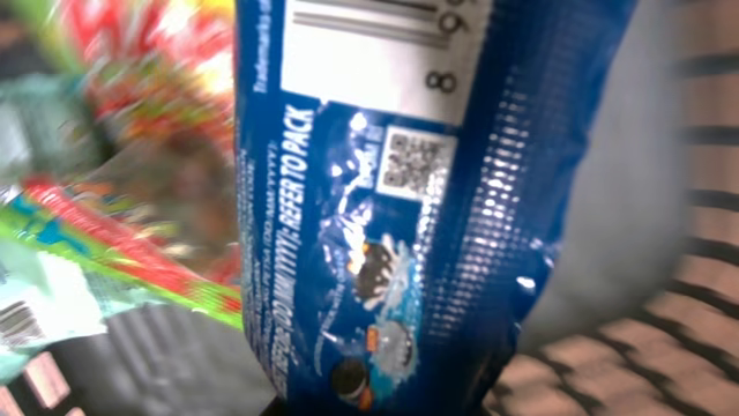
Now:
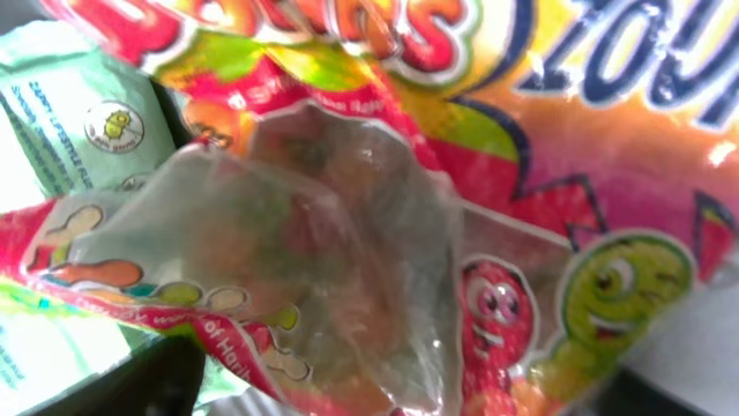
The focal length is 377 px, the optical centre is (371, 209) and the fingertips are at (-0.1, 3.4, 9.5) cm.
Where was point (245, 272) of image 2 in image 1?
[155, 198]
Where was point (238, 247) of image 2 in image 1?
[152, 186]
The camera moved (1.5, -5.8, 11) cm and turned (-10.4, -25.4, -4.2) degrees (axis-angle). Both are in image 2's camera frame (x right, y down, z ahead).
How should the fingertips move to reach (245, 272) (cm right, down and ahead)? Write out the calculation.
In image 1: (155, 198)
Lens distortion: small
With the camera's turn undone = (155, 198) rotated by (10.4, 25.4, 4.2) degrees = (343, 125)
Parallax in y = 125 − 272 = -147 px
Pixels from centre = 125 − 209 = -84 px
Depth = (focal length × move down − pixels from centre × move ahead) ÷ parallax = (377 × (-5.8) − (-84) × 11) ÷ (-147) = (-2186.6 − (-924)) ÷ (-147) = -1262.6 ÷ (-147) = 8.6 cm
Right of the camera = (x − centre x) × depth ÷ focal length = (245 − 371) × 8.6 ÷ 377 = -2.9 cm
Down from the camera = (y − centre y) × depth ÷ focal length = (272 − 209) × 8.6 ÷ 377 = 1.4 cm
Offset = (right, down, depth) − fingertips = (-2.9, 1.4, 8.6) − (-0.1, 3.4, 9.5) = (-2.8, -2.0, -0.9) cm
Between the fingers? no
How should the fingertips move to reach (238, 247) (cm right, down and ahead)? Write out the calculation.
In image 1: (152, 186)
Lens distortion: small
With the camera's turn undone = (152, 186) rotated by (10.4, 25.4, 4.2) degrees = (341, 114)
Parallax in y = 114 − 247 = -133 px
Pixels from centre = 114 − 209 = -95 px
Depth = (focal length × move down − pixels from centre × move ahead) ÷ parallax = (377 × (-5.8) − (-95) × 11) ÷ (-133) = (-2186.6 − (-1045)) ÷ (-133) = -1141.6 ÷ (-133) = 8.6 cm
Right of the camera = (x − centre x) × depth ÷ focal length = (238 − 371) × 8.6 ÷ 377 = -3.0 cm
Down from the camera = (y − centre y) × depth ÷ focal length = (247 − 209) × 8.6 ÷ 377 = 0.9 cm
Offset = (right, down, depth) − fingertips = (-3.0, 0.9, 8.6) − (-0.1, 3.4, 9.5) = (-2.9, -2.5, -0.9) cm
Between the fingers? no
